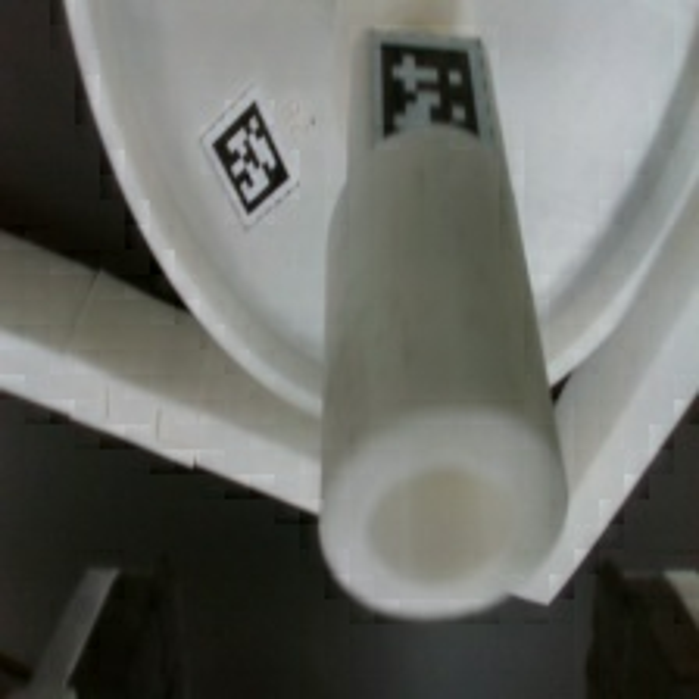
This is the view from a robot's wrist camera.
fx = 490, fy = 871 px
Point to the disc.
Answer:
column 219, row 126
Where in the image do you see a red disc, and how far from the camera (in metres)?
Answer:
not in this picture
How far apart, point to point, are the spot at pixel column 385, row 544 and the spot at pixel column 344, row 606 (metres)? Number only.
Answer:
0.229
